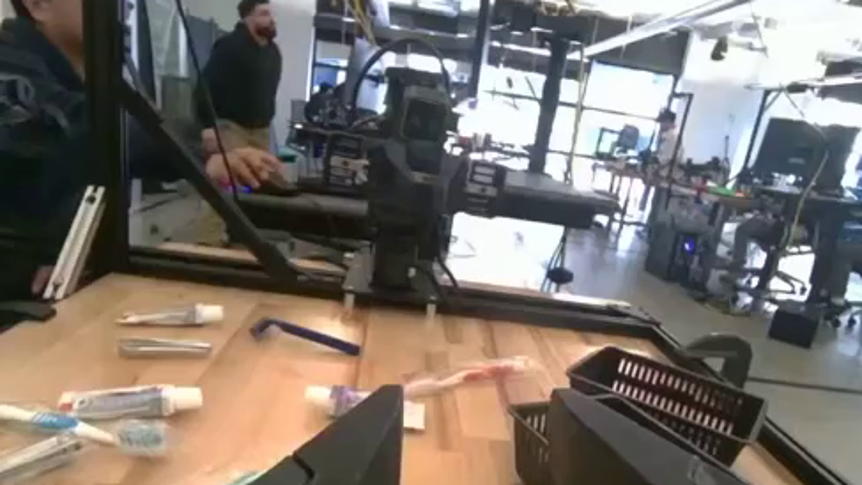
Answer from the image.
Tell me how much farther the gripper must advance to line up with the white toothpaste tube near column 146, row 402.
around 282 mm
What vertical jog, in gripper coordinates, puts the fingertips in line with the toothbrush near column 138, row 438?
160 mm down
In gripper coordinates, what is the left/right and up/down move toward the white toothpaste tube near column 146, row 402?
227 mm left; 161 mm down
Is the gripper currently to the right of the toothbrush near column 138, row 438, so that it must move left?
yes
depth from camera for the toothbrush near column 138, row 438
around 385 mm
